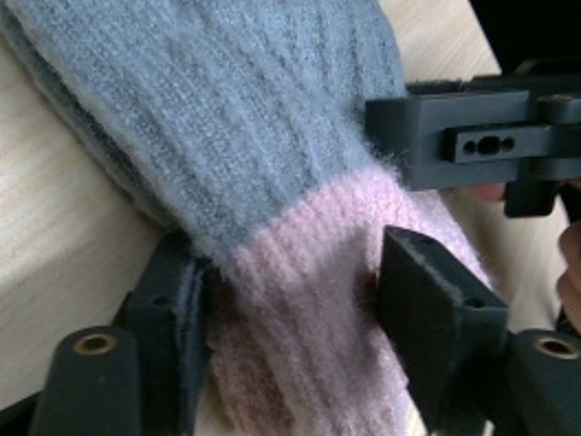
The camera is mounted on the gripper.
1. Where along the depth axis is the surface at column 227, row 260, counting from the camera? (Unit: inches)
Around 3.4 inches.
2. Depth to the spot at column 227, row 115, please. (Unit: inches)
Looks like 4.1 inches.
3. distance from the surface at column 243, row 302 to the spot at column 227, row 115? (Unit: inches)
Somewhere around 1.6 inches.
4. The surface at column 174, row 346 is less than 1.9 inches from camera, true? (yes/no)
No
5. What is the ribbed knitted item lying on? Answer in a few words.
A light wood-grain surface
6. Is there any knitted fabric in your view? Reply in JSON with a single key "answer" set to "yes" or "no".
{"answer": "yes"}
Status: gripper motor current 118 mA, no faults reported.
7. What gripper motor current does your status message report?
The reported gripper motor current is 118 mA.
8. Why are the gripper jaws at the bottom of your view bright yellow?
They aren't bright yellow; the gripper jaws are black.
